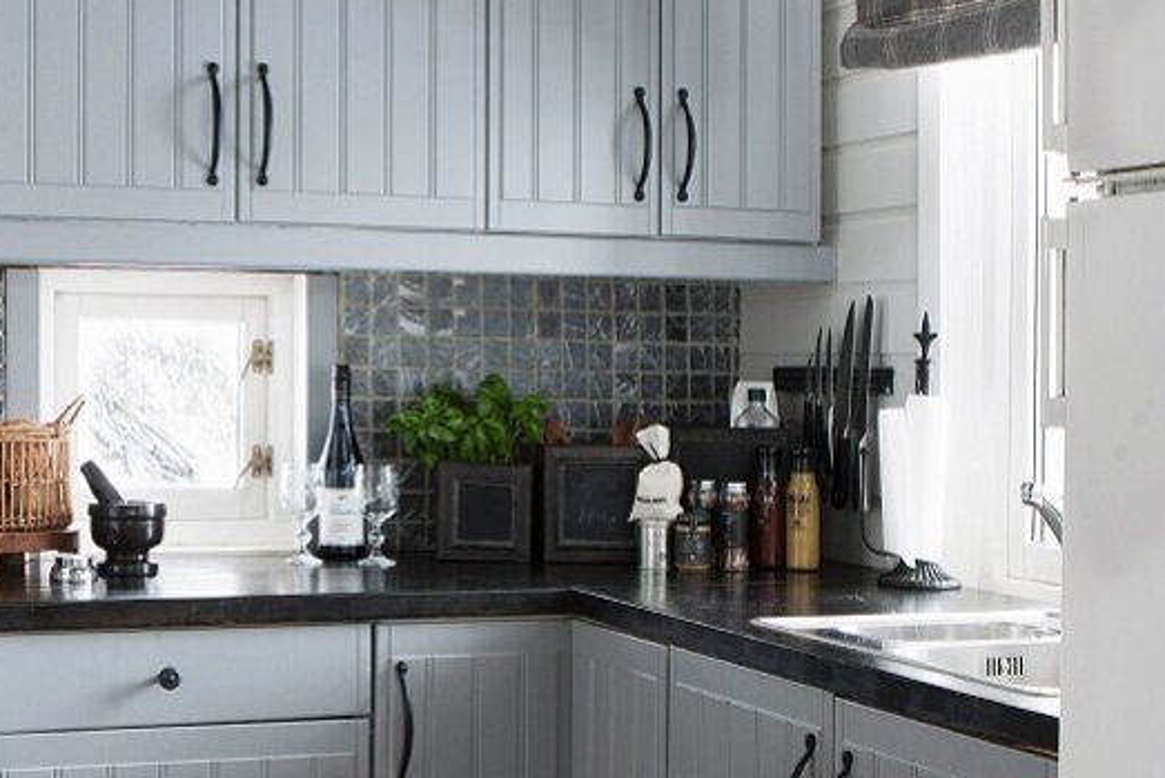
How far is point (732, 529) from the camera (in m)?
3.395
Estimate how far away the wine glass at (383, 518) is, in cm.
348.6
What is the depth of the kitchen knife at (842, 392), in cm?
353.1
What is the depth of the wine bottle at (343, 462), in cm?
338.5
